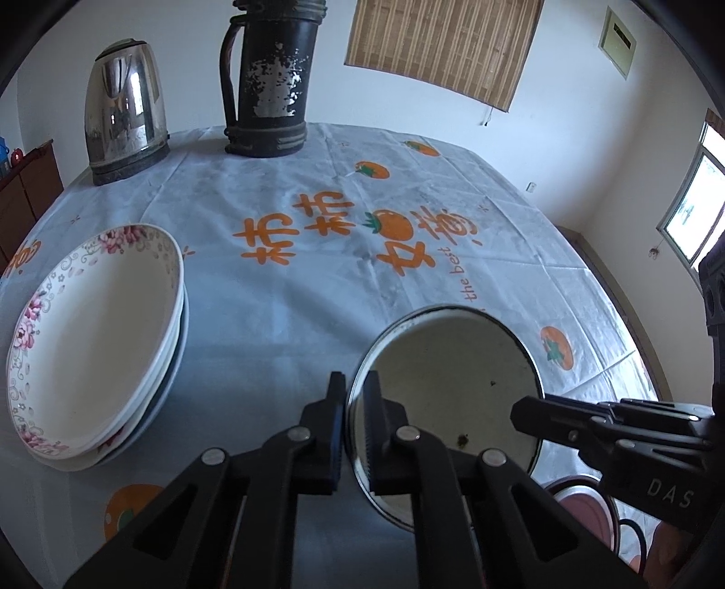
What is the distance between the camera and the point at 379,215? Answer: 29.8 cm.
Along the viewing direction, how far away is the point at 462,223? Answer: 33.0 cm.
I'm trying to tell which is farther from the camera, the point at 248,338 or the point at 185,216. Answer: The point at 185,216.
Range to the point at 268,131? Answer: 32.7 cm.
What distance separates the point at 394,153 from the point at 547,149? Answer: 220.0 cm.
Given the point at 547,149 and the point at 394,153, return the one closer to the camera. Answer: The point at 394,153.
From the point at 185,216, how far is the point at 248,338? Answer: 17.6 cm.
